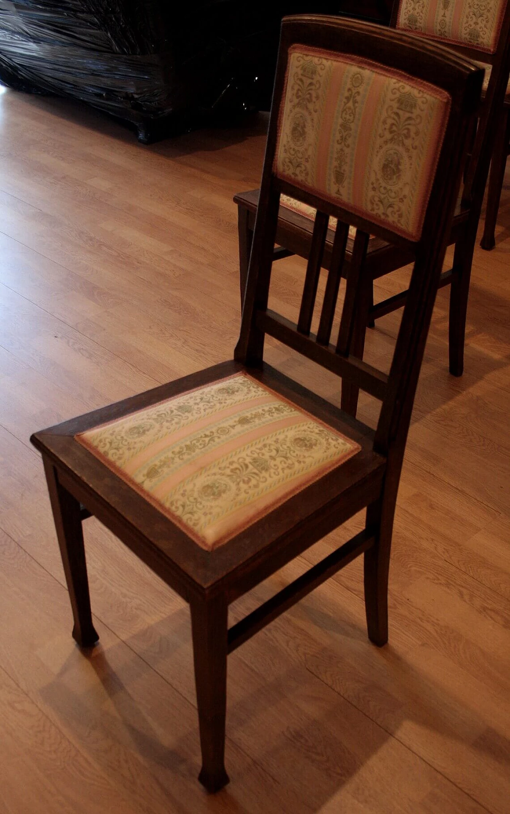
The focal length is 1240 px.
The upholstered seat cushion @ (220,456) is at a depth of 6.3 ft.
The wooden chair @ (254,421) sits 6.5 ft from the camera.
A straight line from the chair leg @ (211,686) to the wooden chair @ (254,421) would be 1.4 ft long.
